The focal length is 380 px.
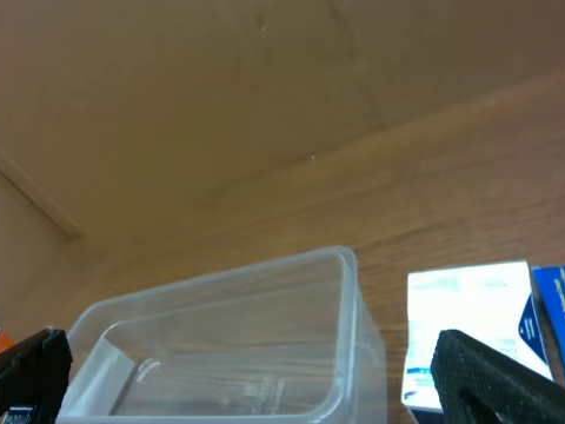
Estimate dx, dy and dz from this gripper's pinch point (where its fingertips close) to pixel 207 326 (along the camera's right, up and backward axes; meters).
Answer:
(-0.073, -0.091, -0.317)

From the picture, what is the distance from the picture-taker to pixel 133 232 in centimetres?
81.0

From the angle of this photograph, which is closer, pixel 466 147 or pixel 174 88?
pixel 466 147

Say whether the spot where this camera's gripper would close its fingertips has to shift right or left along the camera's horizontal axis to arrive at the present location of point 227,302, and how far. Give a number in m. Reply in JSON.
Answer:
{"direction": "left", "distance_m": 0.046}

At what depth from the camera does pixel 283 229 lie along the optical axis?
1.766ft

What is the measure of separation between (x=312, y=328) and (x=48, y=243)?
940mm

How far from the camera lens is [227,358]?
0.392 meters

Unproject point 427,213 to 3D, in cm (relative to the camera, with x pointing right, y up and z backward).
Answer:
(15.5, -0.2, -42.6)

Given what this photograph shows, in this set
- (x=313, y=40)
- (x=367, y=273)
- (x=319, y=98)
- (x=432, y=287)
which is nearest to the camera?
(x=432, y=287)

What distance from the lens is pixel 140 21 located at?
0.596 metres

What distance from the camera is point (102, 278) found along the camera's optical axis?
0.701 meters

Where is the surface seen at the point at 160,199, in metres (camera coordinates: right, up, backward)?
(-0.276, 0.028, -0.843)

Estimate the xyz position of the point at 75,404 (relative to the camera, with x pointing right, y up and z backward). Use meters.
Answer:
(-0.207, -0.193, -0.362)

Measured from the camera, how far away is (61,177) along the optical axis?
2.853 feet

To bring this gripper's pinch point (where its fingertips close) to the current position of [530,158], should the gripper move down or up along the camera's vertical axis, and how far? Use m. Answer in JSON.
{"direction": "up", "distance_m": 0.090}

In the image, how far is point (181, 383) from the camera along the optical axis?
0.395 meters

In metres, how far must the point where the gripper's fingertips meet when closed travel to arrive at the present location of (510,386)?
0.055

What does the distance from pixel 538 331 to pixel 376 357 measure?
0.113 meters

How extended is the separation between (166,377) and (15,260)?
76.9 centimetres

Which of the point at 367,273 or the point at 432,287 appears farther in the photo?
the point at 367,273

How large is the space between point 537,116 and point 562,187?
13.8 cm

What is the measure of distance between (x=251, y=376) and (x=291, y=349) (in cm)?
4.6

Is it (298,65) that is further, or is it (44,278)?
(44,278)

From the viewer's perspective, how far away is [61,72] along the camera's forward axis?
687mm

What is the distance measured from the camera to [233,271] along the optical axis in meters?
0.359

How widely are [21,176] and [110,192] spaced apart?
262 millimetres

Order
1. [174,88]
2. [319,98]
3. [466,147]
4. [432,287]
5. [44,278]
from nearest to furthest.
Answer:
[432,287], [466,147], [319,98], [174,88], [44,278]
